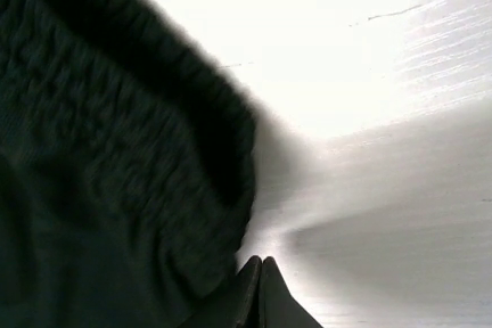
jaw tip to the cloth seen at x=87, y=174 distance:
6.9 cm
